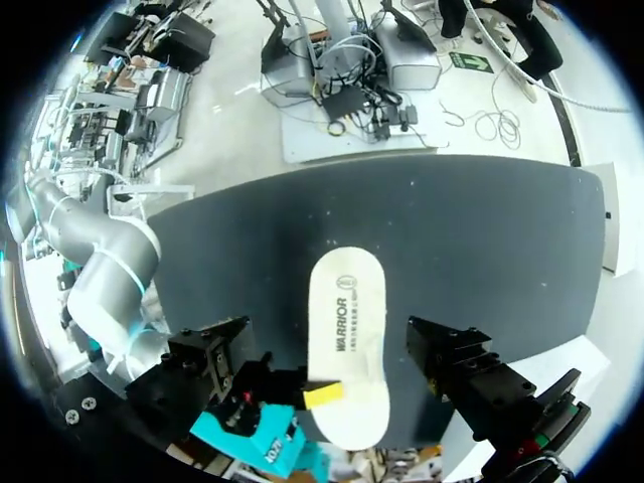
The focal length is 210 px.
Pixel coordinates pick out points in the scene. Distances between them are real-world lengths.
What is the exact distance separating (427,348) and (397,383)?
1.093 ft

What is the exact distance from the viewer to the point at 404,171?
10.44 inches

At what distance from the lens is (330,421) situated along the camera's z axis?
0.583 feet

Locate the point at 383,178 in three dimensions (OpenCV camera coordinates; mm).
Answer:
(77, -95, 274)

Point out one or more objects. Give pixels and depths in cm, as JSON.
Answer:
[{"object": "insole", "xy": [347, 303], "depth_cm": 17.7}]

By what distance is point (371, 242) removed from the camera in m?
0.293

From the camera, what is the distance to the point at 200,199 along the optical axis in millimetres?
367

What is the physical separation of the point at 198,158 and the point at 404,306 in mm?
1562

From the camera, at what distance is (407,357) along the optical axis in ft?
1.010

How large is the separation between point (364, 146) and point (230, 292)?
2.698 ft

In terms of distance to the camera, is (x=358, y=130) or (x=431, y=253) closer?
(x=431, y=253)

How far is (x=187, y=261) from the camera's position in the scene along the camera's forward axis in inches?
15.99

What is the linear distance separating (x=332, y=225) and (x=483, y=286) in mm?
250

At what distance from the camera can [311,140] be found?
3.071 feet

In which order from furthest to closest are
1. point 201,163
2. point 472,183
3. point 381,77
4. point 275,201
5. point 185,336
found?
1. point 201,163
2. point 381,77
3. point 275,201
4. point 472,183
5. point 185,336

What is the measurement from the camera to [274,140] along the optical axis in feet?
3.448

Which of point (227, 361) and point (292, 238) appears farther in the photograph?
point (292, 238)

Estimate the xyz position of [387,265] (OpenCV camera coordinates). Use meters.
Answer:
(0.086, 0.025, 0.293)
